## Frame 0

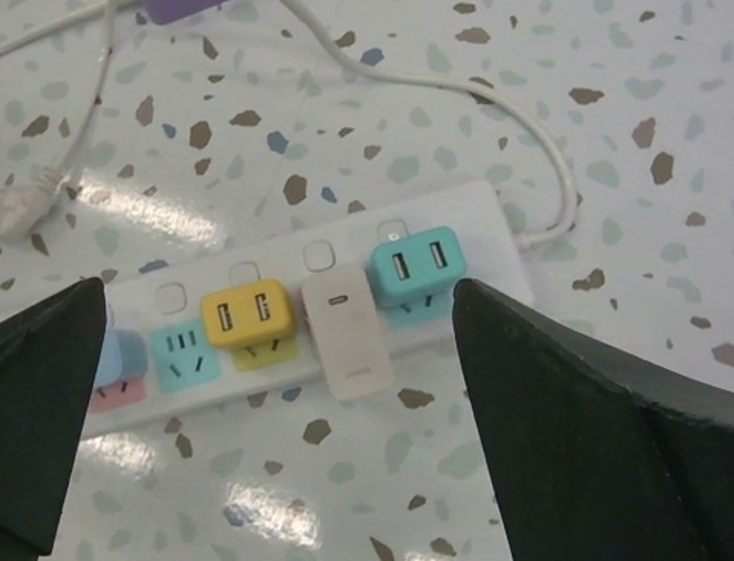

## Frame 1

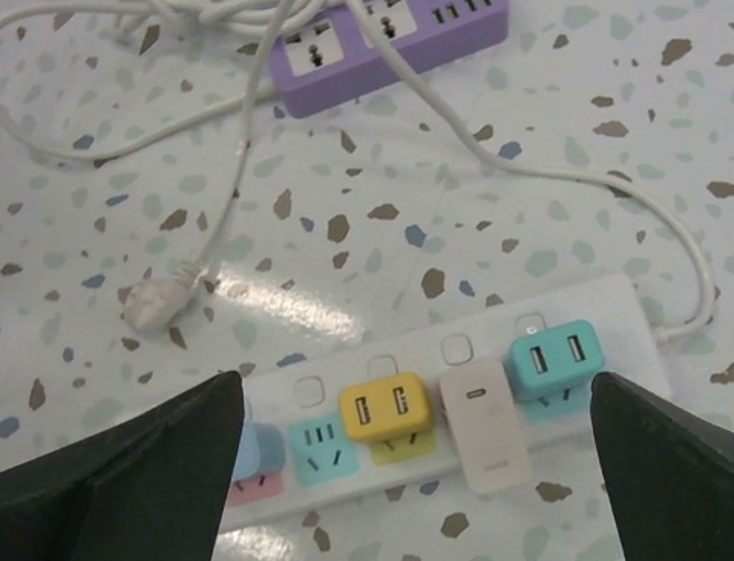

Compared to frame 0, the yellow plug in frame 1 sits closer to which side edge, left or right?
right

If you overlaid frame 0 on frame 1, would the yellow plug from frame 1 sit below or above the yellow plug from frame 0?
below

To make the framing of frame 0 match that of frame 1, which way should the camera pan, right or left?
left

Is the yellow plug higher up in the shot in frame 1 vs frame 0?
no

